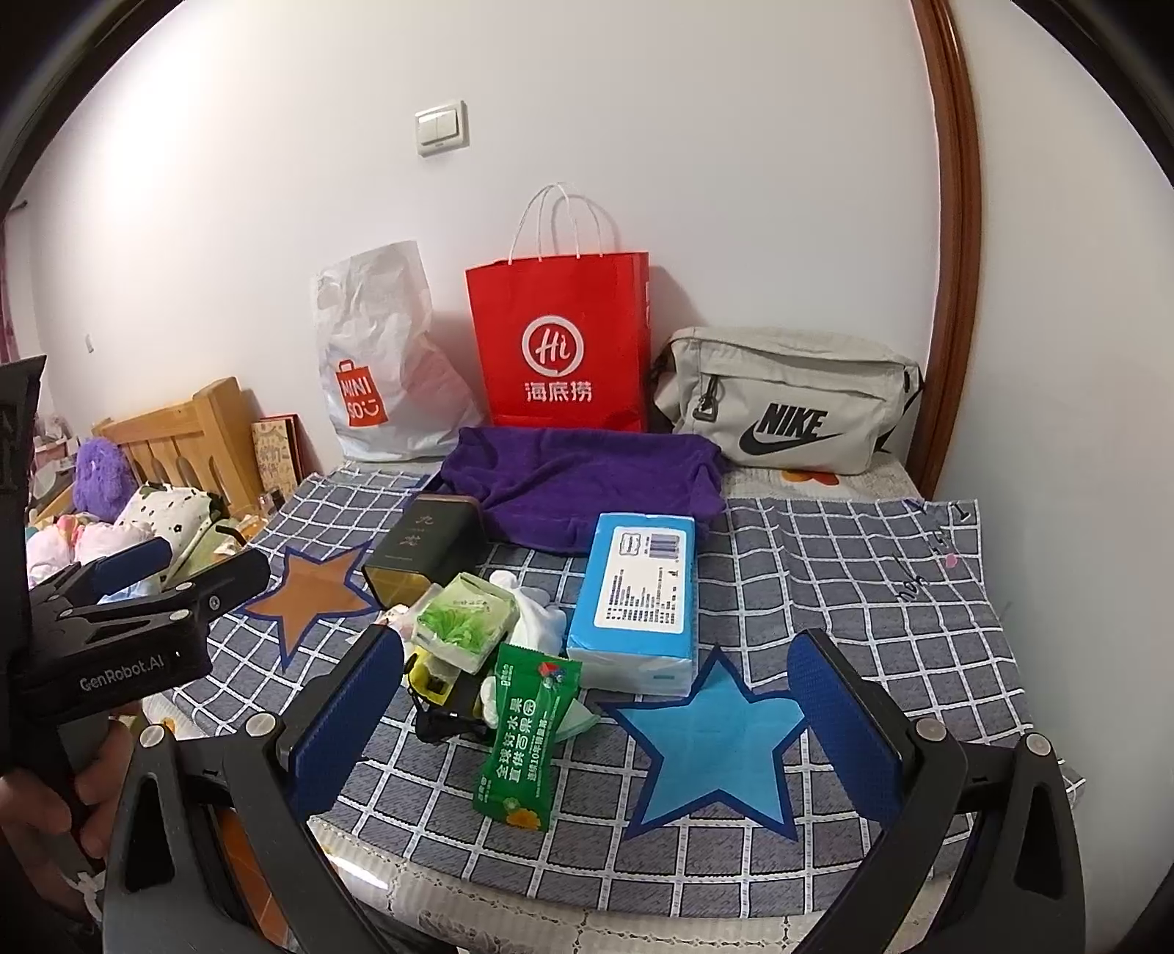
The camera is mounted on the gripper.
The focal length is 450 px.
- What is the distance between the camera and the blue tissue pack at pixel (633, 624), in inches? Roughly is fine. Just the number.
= 12
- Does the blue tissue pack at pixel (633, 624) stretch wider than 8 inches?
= no
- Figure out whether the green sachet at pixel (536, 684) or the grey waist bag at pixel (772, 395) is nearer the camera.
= green sachet
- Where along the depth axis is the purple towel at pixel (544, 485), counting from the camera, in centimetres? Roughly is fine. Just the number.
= 58
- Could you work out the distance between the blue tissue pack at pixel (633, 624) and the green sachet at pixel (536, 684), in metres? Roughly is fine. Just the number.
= 0.08
